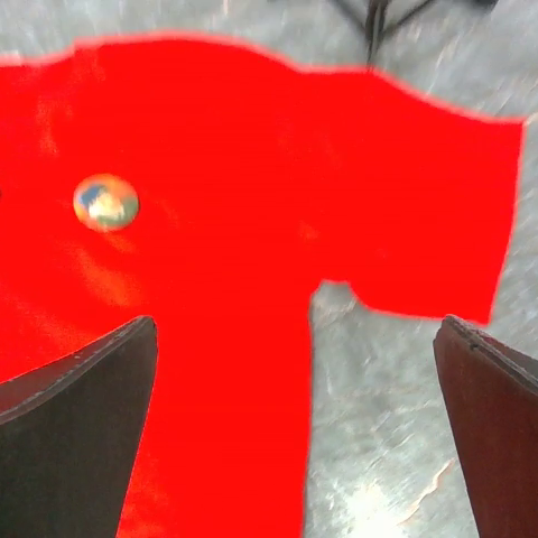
7.3 centimetres wide hole, the small multicoloured round disc at (105, 196) pass or not
Return a boolean.
Answer: True
